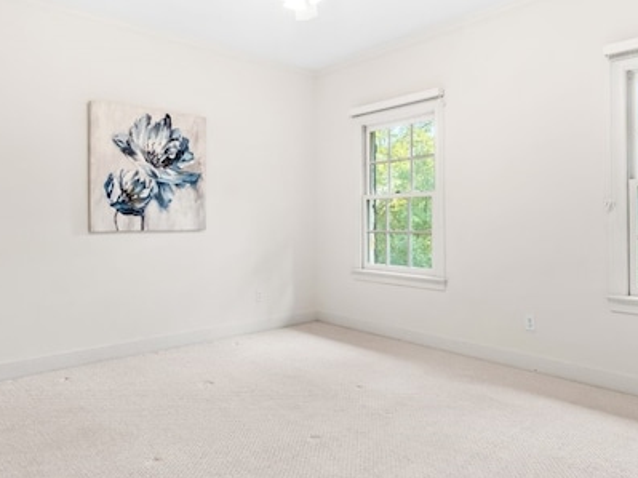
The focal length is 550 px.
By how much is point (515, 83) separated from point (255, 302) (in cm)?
272

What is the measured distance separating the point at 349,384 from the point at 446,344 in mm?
1130

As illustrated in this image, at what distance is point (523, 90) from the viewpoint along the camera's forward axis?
3733 mm

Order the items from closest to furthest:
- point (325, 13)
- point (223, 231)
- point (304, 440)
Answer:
1. point (304, 440)
2. point (325, 13)
3. point (223, 231)

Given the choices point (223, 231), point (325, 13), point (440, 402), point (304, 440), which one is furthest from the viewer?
point (223, 231)

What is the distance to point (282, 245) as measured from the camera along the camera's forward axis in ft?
16.5

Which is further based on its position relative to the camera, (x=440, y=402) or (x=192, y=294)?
(x=192, y=294)

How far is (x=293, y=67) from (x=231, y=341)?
8.38 feet

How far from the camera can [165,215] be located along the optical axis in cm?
414

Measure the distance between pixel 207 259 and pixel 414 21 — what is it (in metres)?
2.46

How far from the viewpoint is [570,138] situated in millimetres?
3520

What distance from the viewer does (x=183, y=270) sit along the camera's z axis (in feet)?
14.1

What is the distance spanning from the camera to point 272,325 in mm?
4973

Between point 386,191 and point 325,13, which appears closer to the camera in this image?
point 325,13

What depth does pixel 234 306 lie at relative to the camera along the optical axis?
4.68 metres

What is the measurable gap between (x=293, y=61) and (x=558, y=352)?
126 inches

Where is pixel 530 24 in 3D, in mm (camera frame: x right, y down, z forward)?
(1398, -1431, 3674)

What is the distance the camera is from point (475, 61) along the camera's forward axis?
157 inches

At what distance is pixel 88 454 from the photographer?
2369 mm

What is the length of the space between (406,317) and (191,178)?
6.82ft

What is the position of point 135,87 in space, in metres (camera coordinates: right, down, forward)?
(-1.38, -1.14, 3.95)

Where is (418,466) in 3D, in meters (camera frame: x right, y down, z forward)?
(0.41, 0.94, 2.36)

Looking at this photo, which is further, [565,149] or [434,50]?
[434,50]
